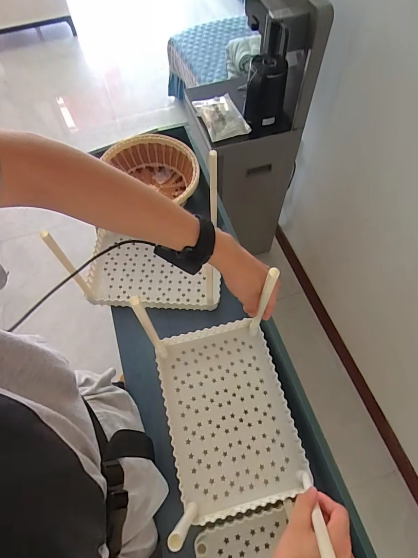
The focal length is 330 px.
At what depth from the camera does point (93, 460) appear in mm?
330

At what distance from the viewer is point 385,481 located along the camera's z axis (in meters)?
1.24

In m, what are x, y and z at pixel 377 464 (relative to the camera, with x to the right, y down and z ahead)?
(0.658, 0.725, 1.280)

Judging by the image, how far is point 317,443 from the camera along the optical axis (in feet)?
1.65

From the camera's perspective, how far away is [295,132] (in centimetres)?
108.0

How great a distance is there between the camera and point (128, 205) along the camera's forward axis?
0.34 m

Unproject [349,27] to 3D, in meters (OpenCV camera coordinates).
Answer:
(0.387, -0.695, 0.918)

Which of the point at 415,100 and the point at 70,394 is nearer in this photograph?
the point at 70,394

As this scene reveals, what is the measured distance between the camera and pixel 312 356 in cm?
162.9

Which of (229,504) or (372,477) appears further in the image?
(372,477)

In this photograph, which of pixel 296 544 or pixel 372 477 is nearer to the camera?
pixel 296 544

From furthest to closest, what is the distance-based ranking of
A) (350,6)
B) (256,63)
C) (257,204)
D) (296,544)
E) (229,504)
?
(257,204)
(256,63)
(350,6)
(229,504)
(296,544)

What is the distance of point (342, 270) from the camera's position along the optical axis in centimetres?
156.6

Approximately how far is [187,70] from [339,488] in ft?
7.86

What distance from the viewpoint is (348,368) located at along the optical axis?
1.56m

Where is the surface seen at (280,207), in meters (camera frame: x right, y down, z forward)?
(0.321, -0.323, 1.480)

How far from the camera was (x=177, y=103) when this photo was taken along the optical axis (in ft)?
7.91

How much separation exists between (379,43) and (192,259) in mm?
1010

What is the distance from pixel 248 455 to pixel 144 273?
424 mm

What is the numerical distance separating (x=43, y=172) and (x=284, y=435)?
0.52 m

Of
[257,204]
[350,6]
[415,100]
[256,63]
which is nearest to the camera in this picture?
[350,6]

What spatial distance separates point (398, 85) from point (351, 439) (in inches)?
53.08

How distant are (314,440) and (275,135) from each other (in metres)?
0.92
